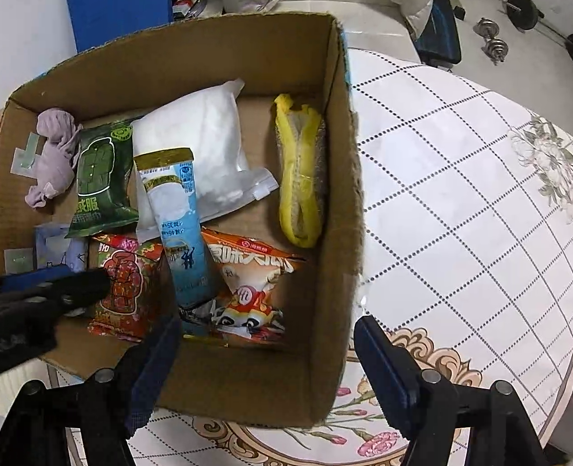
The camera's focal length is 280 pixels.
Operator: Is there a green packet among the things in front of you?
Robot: Yes, there is.
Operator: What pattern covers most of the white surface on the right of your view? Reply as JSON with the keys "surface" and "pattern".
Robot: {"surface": "white covering", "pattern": "diamond grid of crossing dark lines"}
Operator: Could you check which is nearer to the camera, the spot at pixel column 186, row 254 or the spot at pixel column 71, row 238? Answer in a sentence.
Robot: The spot at pixel column 186, row 254 is nearer the lens.
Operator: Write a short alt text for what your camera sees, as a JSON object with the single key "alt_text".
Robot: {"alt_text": "An open cardboard box holding assorted colorful packets, seen from above, with dark gripper parts at the edge of the view."}
